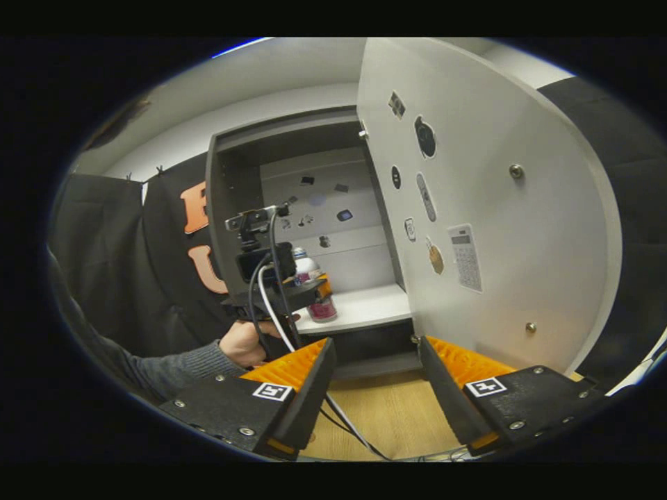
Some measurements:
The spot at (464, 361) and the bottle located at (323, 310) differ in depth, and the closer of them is the spot at (464, 361).
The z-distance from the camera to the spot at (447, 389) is 6.8 centimetres.
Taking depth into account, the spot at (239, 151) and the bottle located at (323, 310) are 56.3 centimetres apart.
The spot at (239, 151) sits 47.1 centimetres from the camera.
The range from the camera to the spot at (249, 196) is 62.4 centimetres.
